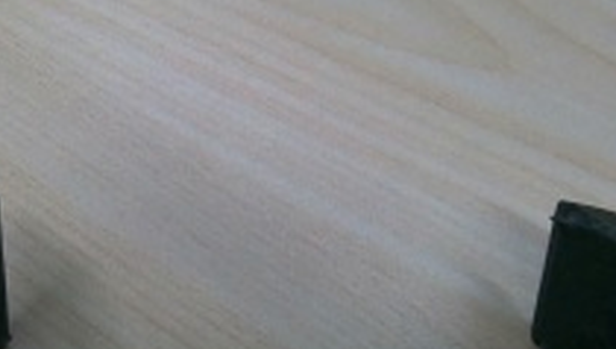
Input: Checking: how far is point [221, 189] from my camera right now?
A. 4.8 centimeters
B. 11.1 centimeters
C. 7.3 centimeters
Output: B
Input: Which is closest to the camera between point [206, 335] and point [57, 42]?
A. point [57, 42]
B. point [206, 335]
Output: B
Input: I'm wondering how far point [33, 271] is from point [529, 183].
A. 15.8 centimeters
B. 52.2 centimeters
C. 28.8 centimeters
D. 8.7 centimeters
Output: D
